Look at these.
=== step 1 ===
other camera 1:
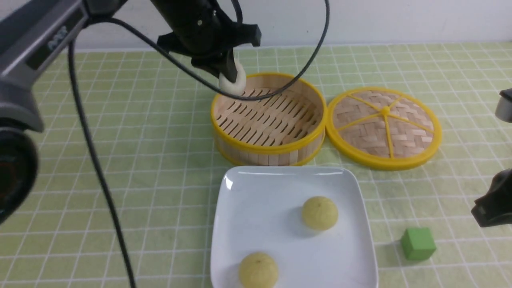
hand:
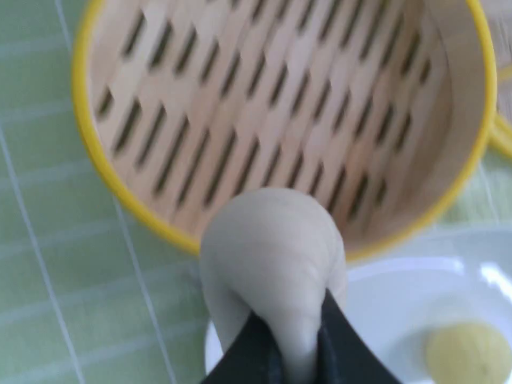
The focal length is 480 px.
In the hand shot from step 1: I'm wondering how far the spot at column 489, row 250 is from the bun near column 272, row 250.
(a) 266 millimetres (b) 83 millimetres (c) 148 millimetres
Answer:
(a) 266 millimetres
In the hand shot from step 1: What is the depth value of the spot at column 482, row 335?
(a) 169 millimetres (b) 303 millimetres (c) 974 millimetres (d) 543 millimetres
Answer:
(b) 303 millimetres
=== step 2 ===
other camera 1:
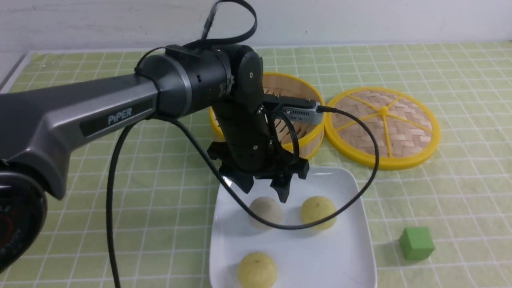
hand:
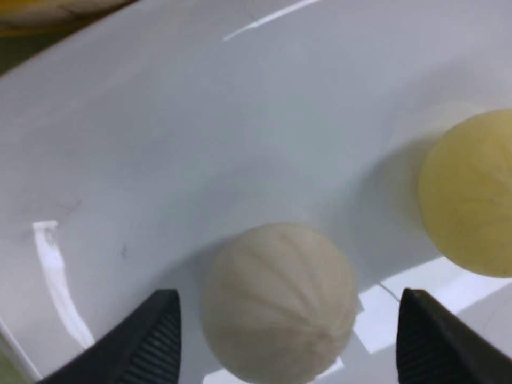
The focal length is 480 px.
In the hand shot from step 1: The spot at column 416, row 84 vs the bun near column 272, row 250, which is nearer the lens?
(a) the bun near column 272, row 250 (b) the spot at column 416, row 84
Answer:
(a) the bun near column 272, row 250
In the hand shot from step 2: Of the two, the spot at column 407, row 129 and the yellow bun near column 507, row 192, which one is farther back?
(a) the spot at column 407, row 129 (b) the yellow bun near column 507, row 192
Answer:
(a) the spot at column 407, row 129
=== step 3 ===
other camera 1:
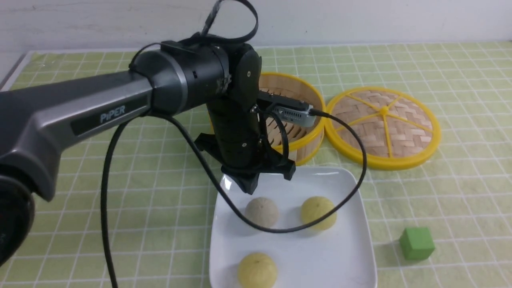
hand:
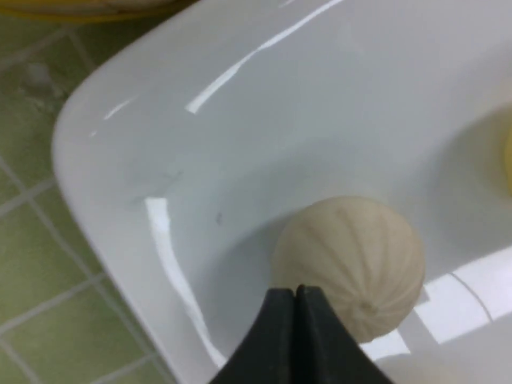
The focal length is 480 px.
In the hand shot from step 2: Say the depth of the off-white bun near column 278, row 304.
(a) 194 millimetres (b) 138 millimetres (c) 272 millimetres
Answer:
(b) 138 millimetres
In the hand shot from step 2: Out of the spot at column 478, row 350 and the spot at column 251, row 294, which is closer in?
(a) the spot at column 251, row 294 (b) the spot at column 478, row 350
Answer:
(b) the spot at column 478, row 350
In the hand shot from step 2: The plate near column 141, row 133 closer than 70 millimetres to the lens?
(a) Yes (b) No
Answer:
(b) No
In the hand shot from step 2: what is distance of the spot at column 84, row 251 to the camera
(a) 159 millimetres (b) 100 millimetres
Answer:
(a) 159 millimetres
